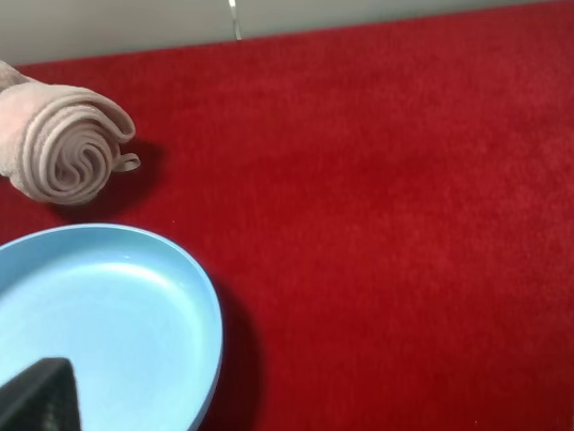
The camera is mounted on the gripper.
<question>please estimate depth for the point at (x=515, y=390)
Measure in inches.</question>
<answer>~15.2 inches</answer>
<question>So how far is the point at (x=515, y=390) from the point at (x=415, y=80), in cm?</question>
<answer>~30.7 centimetres</answer>
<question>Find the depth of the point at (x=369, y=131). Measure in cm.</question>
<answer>~55.2 centimetres</answer>
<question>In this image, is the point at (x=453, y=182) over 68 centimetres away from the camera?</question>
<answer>no</answer>
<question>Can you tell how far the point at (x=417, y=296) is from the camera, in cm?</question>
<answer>~43.7 centimetres</answer>
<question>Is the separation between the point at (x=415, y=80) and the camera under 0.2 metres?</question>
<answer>no</answer>
